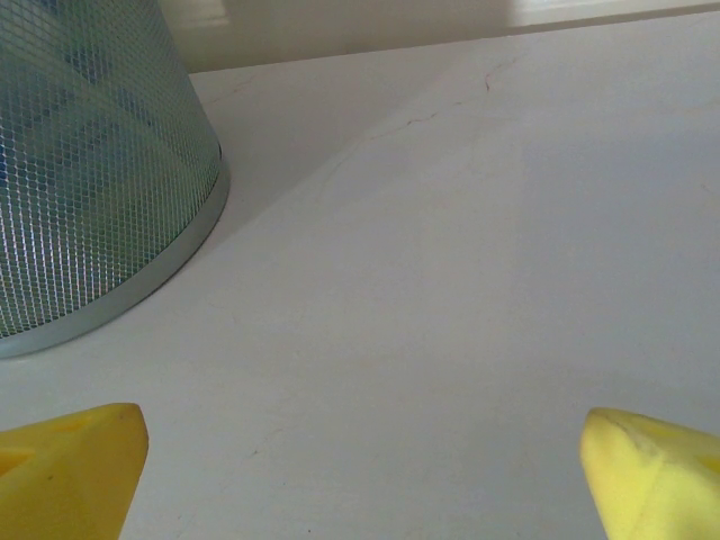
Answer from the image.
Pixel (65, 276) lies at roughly 23cm from the camera.
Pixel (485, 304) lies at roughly 20cm from the camera.
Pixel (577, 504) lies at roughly 14cm from the camera.
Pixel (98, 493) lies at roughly 8cm from the camera.
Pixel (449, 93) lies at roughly 32cm from the camera.
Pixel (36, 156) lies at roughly 20cm from the camera.
